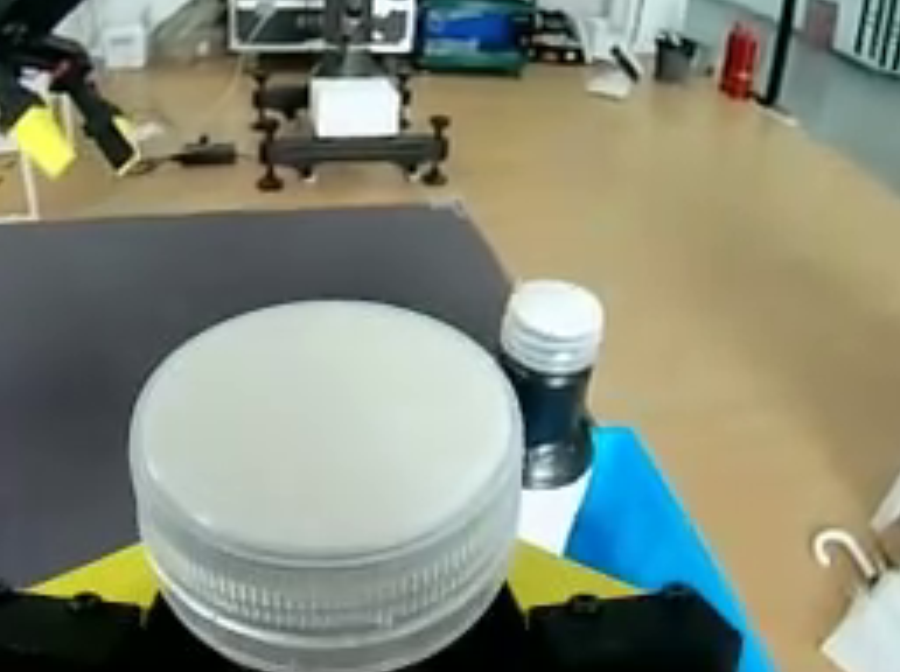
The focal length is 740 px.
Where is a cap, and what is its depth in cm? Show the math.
Location: (327, 477)
Edge pixels: (134, 491), (520, 491)
Apparent size = 520 − 134 = 386 px
True size ≈ 4.3 cm
Depth = focal length × true size / apparent size = 740 × 4.3 / 386 = 8.2 cm
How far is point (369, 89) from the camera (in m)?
2.558
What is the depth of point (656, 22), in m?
4.728
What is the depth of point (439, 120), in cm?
263.9
